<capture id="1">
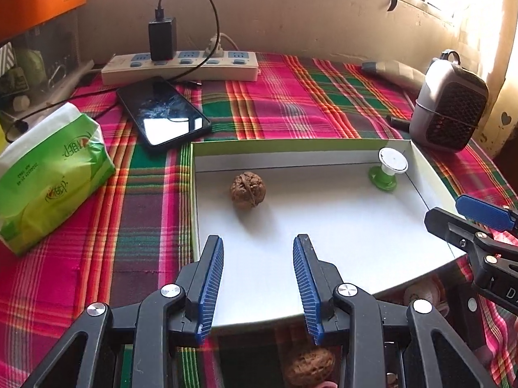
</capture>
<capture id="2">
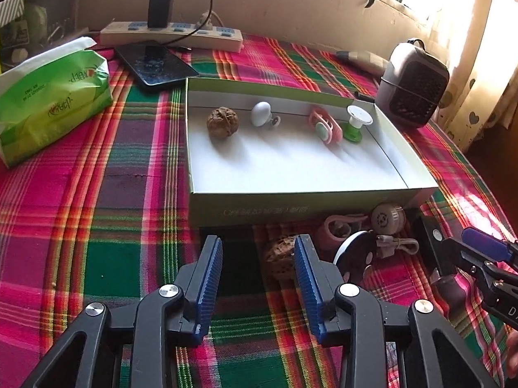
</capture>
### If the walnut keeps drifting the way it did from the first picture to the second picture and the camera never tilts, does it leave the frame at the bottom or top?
top

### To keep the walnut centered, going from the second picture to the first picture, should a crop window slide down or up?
down

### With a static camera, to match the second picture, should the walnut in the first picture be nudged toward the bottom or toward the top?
toward the top

